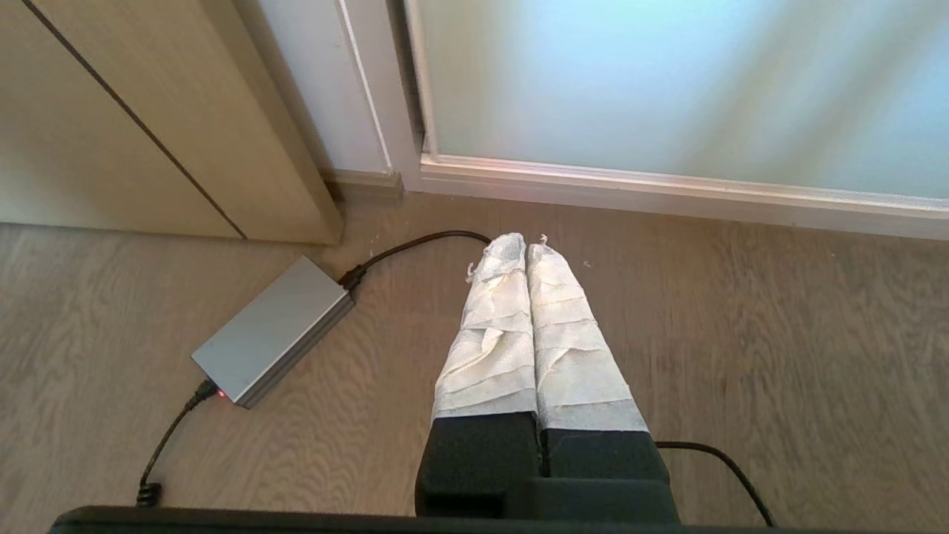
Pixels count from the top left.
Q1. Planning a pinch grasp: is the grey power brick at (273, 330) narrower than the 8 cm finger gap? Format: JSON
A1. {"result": false}

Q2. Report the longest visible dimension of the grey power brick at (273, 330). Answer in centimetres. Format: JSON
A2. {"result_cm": 21.9}

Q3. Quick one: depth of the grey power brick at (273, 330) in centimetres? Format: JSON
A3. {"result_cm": 70.4}

